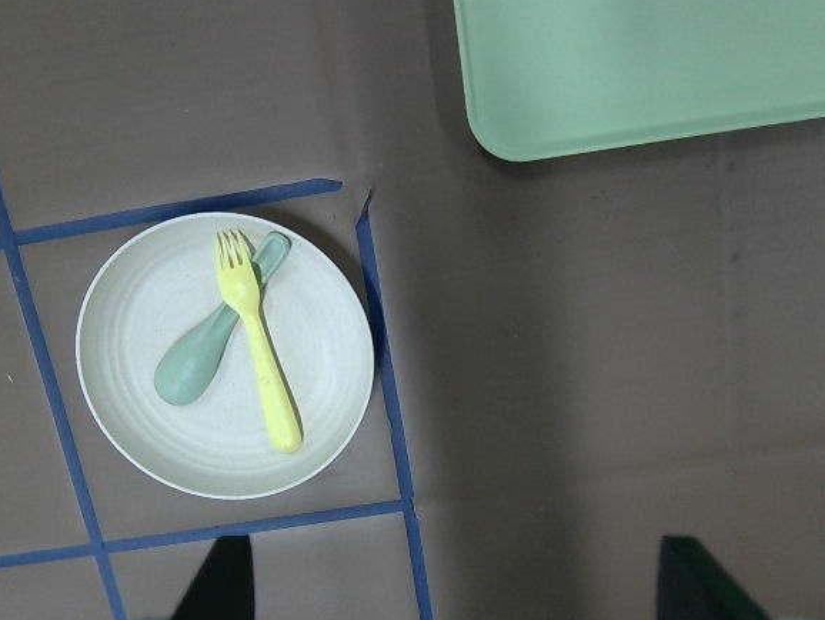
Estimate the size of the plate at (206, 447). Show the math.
Real size: about 20.4 cm
Opposite edges: (76, 355), (373, 355)
Size in the image = 373 - 76 = 297 px
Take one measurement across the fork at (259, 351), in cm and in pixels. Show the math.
Real size: about 16.0 cm
Opposite edges: (222, 231), (290, 451)
Size in the image = sqrt((290 - 222)^2 + (451 - 231)^2) = 230 px
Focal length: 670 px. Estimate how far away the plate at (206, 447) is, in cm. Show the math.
Depth = focal length * real size / size in the image = 670 * 20.4 / 297 = 46.0 cm
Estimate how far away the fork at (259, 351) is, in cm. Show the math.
Depth = focal length * real size / size in the image = 670 * 16.0 / 230 = 46.6 cm
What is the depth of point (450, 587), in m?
0.525
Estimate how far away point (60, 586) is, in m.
0.526
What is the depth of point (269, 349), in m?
0.462
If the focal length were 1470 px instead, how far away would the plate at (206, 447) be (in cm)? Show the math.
Depth = focal length * real size / size in the image = 1470 * 20.4 / 297 = 101.0 cm
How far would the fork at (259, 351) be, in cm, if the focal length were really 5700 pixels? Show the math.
Depth = focal length * real size / size in the image = 5700 * 16.0 / 230 = 396.5 cm
